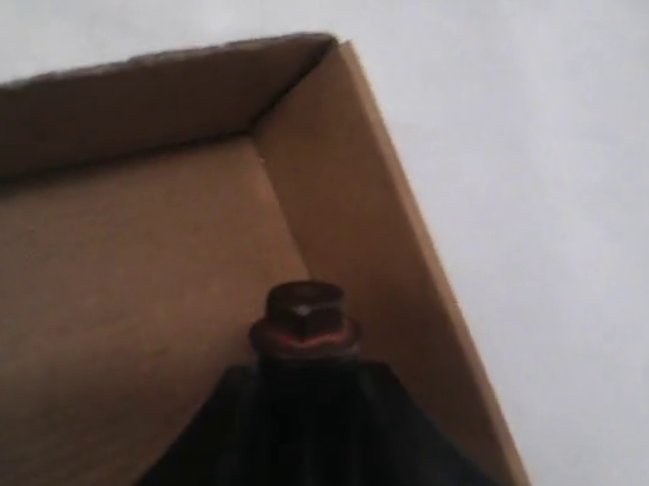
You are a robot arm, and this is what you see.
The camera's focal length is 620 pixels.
1. how far is it pixel column 57, row 374 to the copper bolt @ column 304, row 316
No need to be exact.
7 cm
2. Work out how far the black sleeve @ column 307, row 463 is from pixel column 169, row 121. No need to be exact.
8 cm
3. What's the depth to pixel column 57, row 374? No need to be exact.
14 cm
